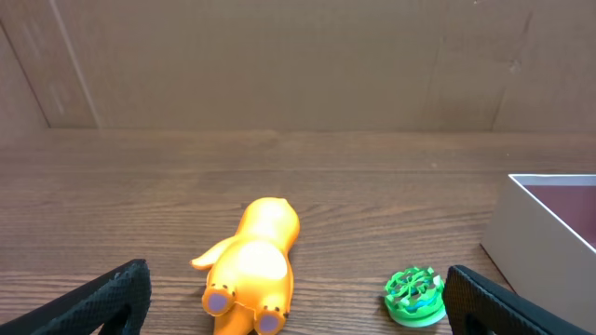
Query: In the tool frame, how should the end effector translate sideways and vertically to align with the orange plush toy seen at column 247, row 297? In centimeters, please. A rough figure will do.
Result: Left by 4 cm, down by 10 cm
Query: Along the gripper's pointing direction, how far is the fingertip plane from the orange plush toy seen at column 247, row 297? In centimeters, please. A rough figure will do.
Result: 8 cm
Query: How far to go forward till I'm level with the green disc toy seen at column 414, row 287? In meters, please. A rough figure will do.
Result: 0.11 m
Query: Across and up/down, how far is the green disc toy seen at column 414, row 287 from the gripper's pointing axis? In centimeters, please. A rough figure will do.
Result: Right by 10 cm, down by 12 cm
